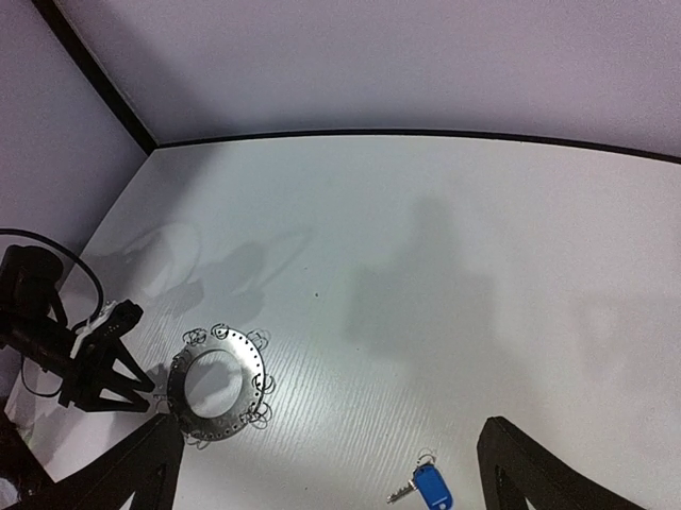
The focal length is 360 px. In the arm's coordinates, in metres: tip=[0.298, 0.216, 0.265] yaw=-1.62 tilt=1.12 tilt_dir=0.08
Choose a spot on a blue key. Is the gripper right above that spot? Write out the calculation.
Blue key: at (432, 483)
Going straight down, the gripper lands at: (409, 475)
Error right in the image ~ 0.020 m
Error up in the image ~ -0.010 m
Image right, in the arm's axes = (cos(yaw), sin(yaw)) = (cos(-1.62), sin(-1.62)) = (-0.049, -0.999)
Image up, in the arm's axes = (-sin(yaw), cos(yaw)) = (0.999, -0.049)
Move = error right * image right + error up * image up = 0.020 * (-0.049, -0.999) + (-0.010) * (0.999, -0.049) = (-0.011, -0.019) m
New position = tip + move = (0.298, 0.216) + (-0.011, -0.019) = (0.287, 0.197) m
Length of the move = sqrt((-0.011)**2 + (-0.019)**2) = 0.022 m
Lined up (within 0.02 m)? 0.022 >= 0.02, so no
